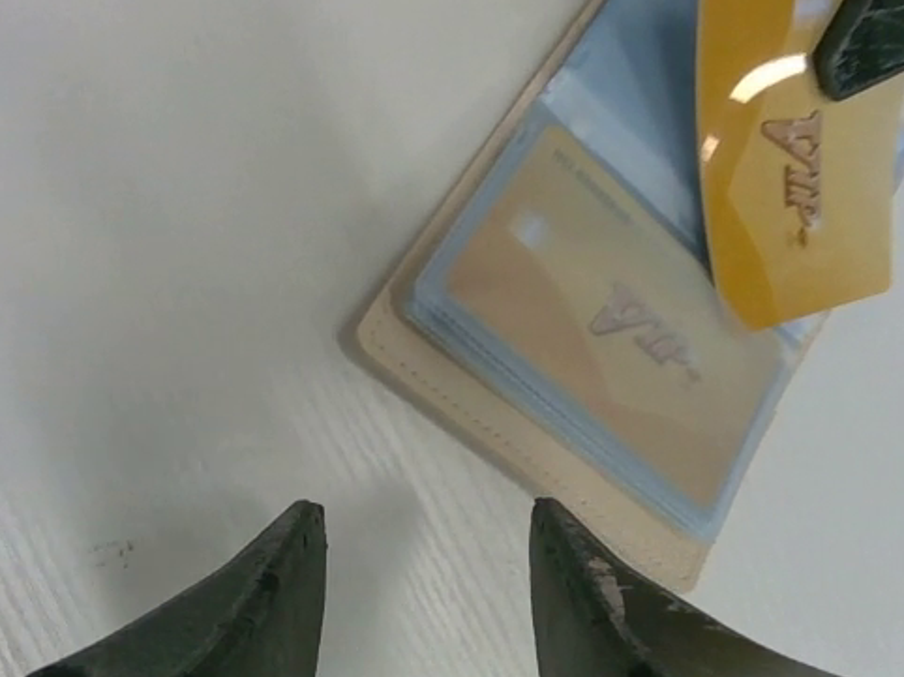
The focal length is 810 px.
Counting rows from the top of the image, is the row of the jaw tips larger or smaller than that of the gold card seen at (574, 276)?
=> The row number is larger for the jaw tips.
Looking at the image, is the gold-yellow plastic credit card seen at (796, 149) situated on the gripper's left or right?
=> To reach the gold-yellow plastic credit card seen at (796, 149), the hand has to go right.
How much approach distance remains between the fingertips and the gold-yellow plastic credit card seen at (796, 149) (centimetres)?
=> Ignoring sideways offset, the gold-yellow plastic credit card seen at (796, 149) is ahead of the fingertips along the approach axis by 9.3 cm.
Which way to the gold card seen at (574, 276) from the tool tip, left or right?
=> Relative to the end effector, the gold card seen at (574, 276) falls on the right.
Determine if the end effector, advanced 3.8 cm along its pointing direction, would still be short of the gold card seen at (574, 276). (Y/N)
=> Y
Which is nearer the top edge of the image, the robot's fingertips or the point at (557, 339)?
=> The point at (557, 339) is nearer the top of the image than the robot's fingertips.
